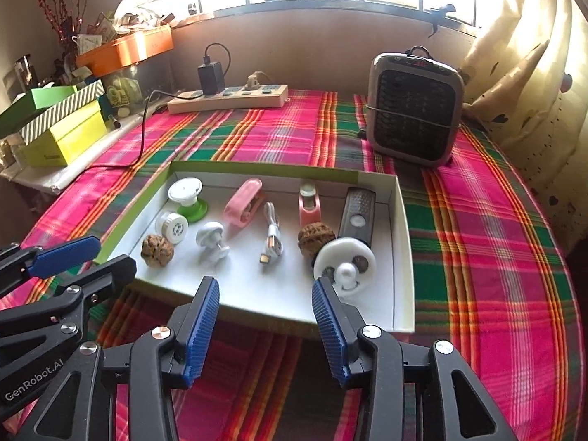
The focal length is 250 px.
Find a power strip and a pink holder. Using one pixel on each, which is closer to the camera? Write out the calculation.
Power strip: at (270, 96), depth ≈ 42.5 cm
Pink holder: at (245, 202), depth ≈ 22.2 cm
Depths: 22.2 < 42.5
Closer: pink holder
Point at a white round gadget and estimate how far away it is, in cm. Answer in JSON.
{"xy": [344, 260], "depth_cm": 16.7}
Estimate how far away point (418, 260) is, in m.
0.185
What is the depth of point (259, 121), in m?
0.403
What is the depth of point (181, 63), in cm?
60.7
